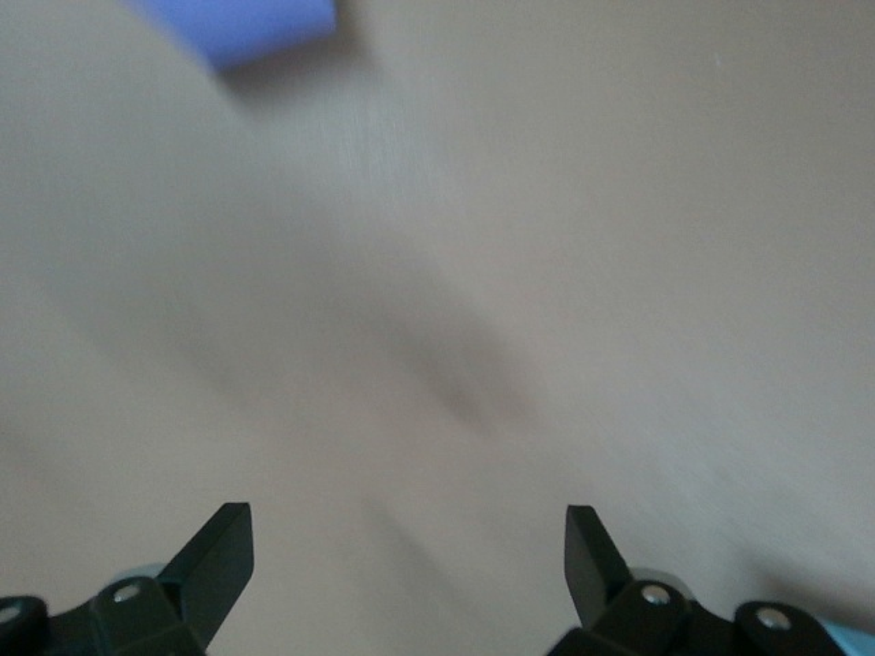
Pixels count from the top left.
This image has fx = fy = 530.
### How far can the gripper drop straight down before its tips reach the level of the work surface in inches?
2.3

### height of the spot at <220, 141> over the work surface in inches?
0.0

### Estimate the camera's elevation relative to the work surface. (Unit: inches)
8.6

